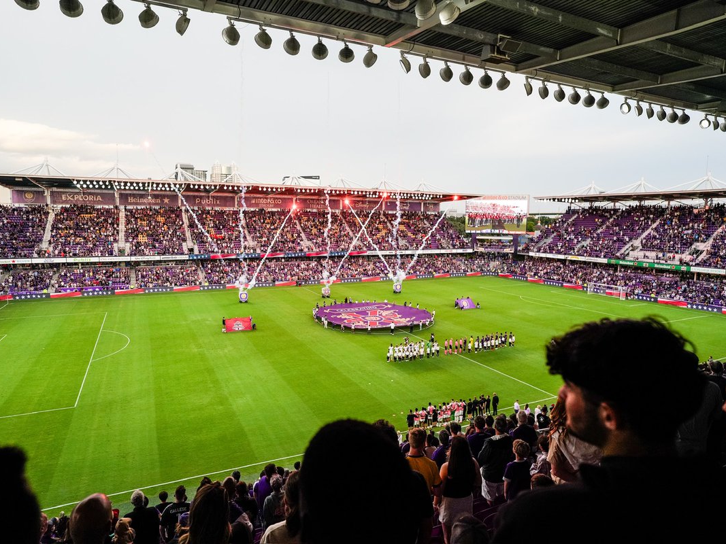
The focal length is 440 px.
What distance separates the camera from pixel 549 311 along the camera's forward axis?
134 ft

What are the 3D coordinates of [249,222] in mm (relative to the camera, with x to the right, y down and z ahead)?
(-16124, -7081, 61753)

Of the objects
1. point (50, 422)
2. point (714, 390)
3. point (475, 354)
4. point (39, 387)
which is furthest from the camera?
point (475, 354)

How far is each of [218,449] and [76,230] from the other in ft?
155

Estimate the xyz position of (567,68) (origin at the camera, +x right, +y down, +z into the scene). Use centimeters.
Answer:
(425, -423, 926)

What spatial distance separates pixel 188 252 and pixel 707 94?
5196 cm

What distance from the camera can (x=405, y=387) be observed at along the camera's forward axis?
71.6 ft

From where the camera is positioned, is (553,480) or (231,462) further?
(231,462)

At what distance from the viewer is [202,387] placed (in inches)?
832

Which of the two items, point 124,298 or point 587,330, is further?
point 124,298

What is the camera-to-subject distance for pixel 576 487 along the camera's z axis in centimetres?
150

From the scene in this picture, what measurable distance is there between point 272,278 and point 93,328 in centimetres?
2449

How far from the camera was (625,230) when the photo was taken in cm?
6078

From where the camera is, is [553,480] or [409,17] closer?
[553,480]

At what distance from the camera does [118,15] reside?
20.2 feet

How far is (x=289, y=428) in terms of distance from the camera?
17.5 metres

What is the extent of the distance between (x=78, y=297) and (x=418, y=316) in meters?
33.6

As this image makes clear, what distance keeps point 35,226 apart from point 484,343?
51712mm

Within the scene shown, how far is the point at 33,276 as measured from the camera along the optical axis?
4484 centimetres

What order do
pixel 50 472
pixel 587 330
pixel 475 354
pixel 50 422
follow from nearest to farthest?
pixel 587 330 → pixel 50 472 → pixel 50 422 → pixel 475 354

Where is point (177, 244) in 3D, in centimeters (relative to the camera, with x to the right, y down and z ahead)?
(-2292, -341, 5367)

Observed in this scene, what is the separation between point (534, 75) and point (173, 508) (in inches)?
449

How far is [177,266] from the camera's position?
5339cm
